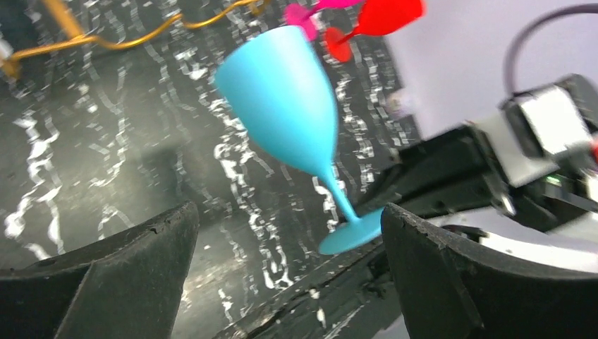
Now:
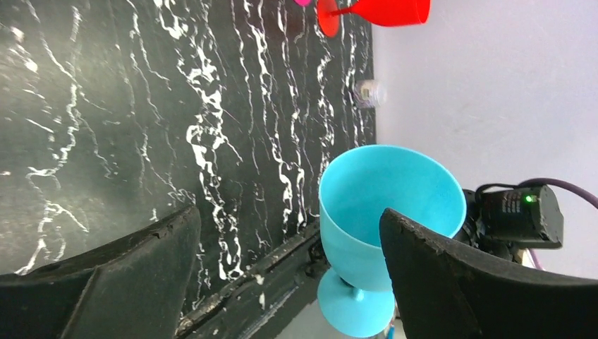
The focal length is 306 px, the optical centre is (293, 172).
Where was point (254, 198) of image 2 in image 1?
[291, 208]
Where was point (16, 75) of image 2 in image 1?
[80, 117]
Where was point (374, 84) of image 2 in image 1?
[402, 93]
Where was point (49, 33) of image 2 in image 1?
[103, 86]
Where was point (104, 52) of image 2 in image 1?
[141, 95]
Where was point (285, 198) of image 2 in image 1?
[326, 209]
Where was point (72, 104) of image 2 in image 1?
[120, 133]
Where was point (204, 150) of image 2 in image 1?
[233, 164]
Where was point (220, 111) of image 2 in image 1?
[244, 131]
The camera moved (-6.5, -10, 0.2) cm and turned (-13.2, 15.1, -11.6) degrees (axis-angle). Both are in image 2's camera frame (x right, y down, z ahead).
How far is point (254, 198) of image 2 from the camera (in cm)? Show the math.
Match in image 1: (291, 208)
Lens distortion: small
Corrected for the turn = (291, 208) rotated by (13.2, -15.1, 11.6) degrees = (208, 128)
Parallax in y = 128 - 198 = -70 px
Pixels from centre = 128 - 172 = -44 px
Depth = (focal length * move down - pixels from centre * move ahead) / parallax = (306 * (-10) - (-44) * 0.2) / (-70) = (-3060 - (-8.8)) / (-70) = -3051.2 / (-70) = 43.6 cm
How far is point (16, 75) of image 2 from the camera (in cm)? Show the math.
Match in image 1: (80, 117)
Lens distortion: small
Corrected for the turn = (80, 117) rotated by (13.2, -15.1, 11.6) degrees = (-74, -60)
Parallax in y = -60 - 75 = -135 px
Pixels from centre = -60 - 172 = -232 px
Depth = (focal length * move down - pixels from centre * move ahead) / parallax = (306 * (-10) - (-232) * 0.2) / (-135) = (-3060 - (-46.4)) / (-135) = -3013.6 / (-135) = 22.3 cm
